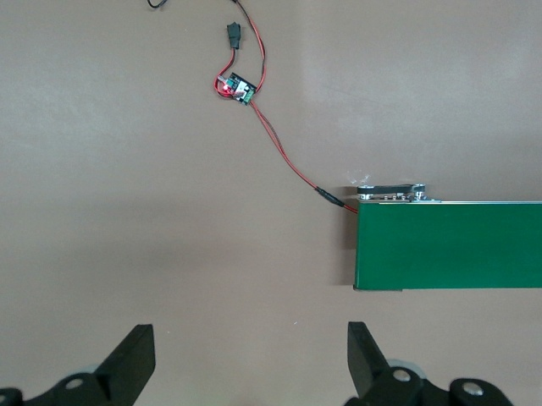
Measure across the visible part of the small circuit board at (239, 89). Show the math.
True span ≈ 5.2 cm
Endpoints: (226, 80), (252, 97)
Span in the image = √((252 - 226)² + (97 - 80)²) = 31 px
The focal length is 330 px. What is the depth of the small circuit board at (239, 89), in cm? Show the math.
Depth = focal length · true span / span in the image = 330 · 5.2 / 31 = 55.4 cm
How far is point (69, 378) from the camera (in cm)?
10.4
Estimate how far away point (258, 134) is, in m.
0.577
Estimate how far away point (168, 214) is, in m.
0.601
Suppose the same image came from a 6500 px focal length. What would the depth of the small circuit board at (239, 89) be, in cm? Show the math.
Depth = focal length · true span / span in the image = 6500 · 5.2 / 31 = 1090.3 cm
